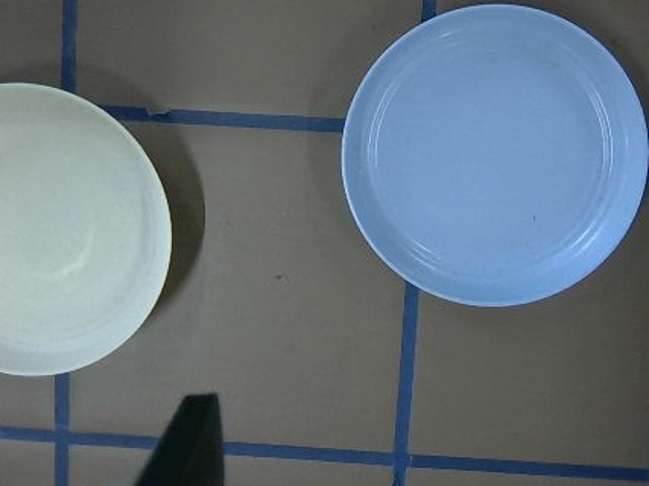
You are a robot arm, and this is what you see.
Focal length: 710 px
Q1. How far is the blue plate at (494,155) in front of your fingers, counting only the direction they point in cm? A rough figure will do.
A1. The blue plate: 33 cm.

Q2. Sideways move to line up with the blue plate, please. Measure in cm. A rough figure will do.
A2. I'd say 7 cm right.

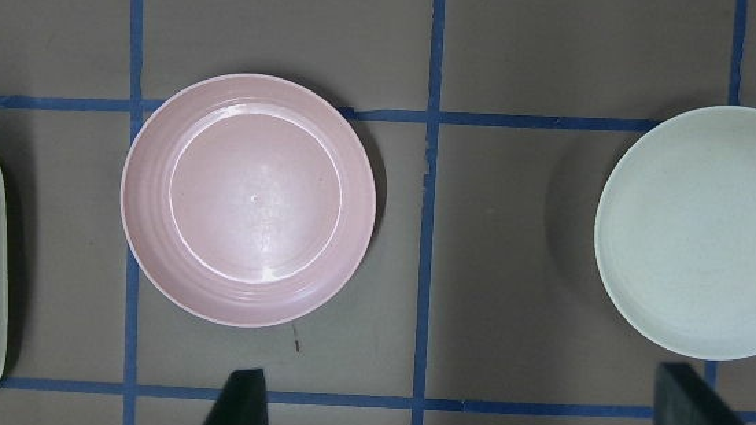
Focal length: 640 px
Q3. How far is the pink plate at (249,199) in front of your fingers, counting only the direction they point in cm? A rough figure will do.
A3. The pink plate: 36 cm.

Q4. Sideways move to line up with the pink plate, please. Measure in cm. A rough figure will do.
A4. I'd say 15 cm left.

